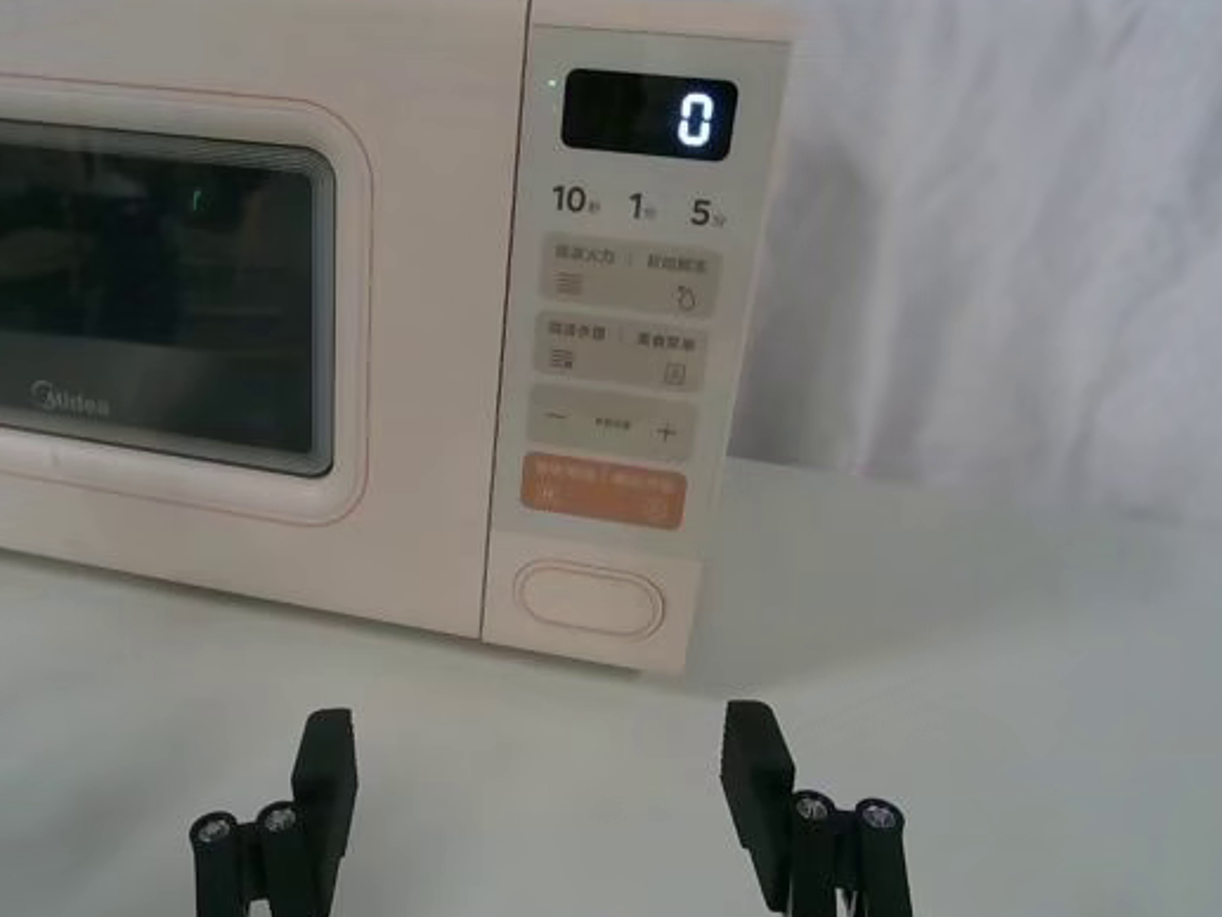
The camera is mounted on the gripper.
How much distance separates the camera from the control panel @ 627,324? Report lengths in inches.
12.3 inches
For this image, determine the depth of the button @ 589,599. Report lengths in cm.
35.4 centimetres
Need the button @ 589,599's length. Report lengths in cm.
5.5 centimetres
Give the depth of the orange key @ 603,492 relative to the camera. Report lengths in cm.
33.6 centimetres
